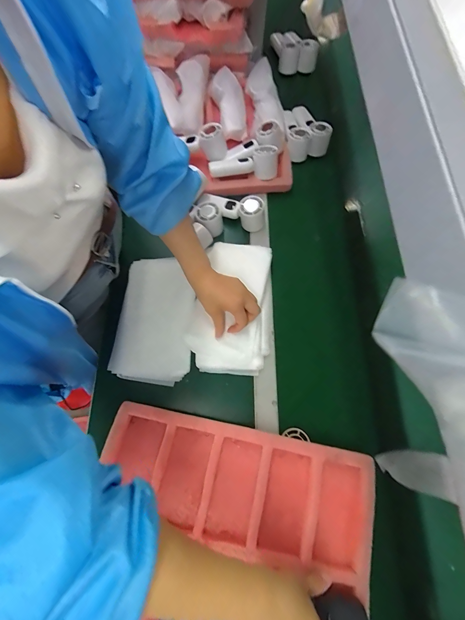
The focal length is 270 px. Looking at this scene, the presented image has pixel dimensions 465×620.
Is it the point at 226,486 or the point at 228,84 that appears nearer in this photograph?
the point at 226,486

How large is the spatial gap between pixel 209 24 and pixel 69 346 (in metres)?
0.76

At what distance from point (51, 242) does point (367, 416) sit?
550 millimetres

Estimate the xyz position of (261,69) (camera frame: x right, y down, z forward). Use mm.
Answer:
(69, -583, 661)

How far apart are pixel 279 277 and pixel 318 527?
1.518 feet

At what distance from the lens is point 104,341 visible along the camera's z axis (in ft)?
1.77

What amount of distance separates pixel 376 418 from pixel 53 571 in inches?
18.96

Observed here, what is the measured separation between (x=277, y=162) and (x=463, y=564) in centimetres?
80.5

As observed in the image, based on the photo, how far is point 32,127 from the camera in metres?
0.20

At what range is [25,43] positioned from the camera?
169 mm

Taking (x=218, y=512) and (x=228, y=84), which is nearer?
(x=218, y=512)

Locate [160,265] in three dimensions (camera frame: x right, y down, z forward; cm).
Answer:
(-15.5, -9.5, 58.6)

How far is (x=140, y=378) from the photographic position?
0.51m

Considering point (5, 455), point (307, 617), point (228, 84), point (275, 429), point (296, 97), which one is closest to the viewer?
point (5, 455)

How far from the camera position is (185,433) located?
469 mm

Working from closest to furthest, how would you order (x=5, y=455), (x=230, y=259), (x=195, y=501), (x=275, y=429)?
(x=5, y=455), (x=195, y=501), (x=275, y=429), (x=230, y=259)

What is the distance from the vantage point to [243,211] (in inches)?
22.71

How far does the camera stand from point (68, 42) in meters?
0.19

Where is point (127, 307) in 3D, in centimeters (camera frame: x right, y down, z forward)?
(-21.9, -0.6, 56.8)

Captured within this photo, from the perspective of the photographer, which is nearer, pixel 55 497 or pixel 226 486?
pixel 55 497

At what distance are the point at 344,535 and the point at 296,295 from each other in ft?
1.39

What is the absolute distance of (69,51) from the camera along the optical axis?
7.83 inches

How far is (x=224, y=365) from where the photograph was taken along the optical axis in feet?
1.64
